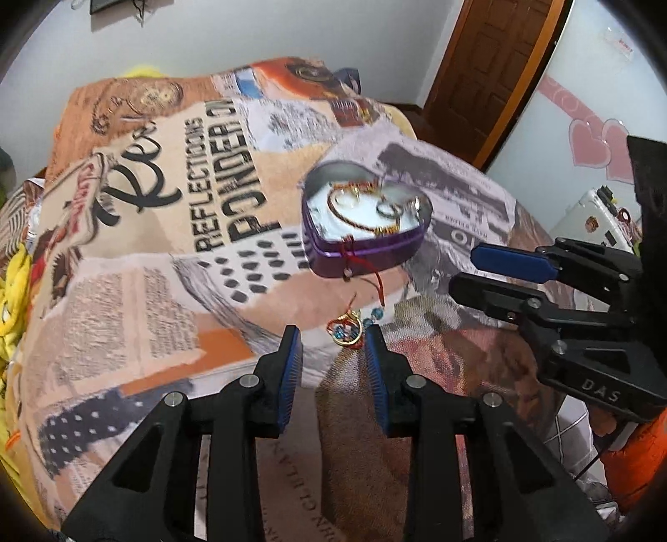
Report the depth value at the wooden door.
The depth is 112.7 cm.

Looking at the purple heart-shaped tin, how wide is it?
Approximately 9.0 cm.

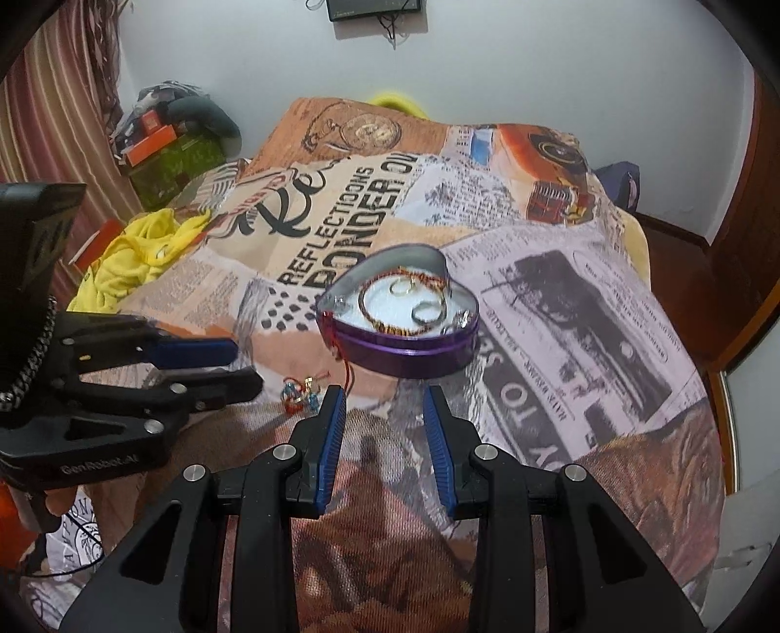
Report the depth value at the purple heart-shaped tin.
The depth is 16.5 cm.

